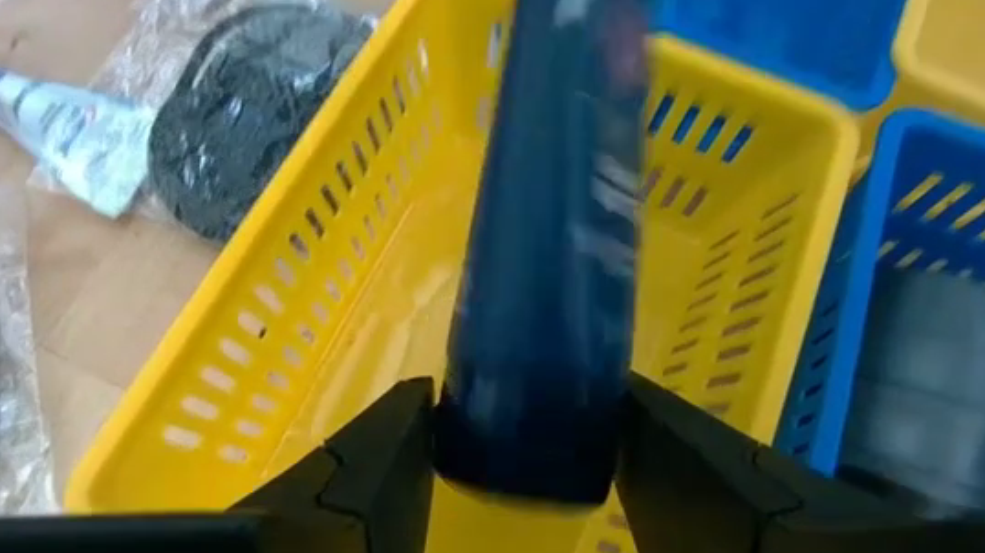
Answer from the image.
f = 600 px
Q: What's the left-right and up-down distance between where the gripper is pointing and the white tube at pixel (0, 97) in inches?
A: left: 5.8 inches and up: 1.9 inches
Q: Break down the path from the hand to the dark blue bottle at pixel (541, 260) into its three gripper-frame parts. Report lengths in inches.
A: right: 0.0 inches, up: 1.2 inches and back: 0.8 inches
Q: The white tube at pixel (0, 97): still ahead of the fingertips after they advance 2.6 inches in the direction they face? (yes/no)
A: yes
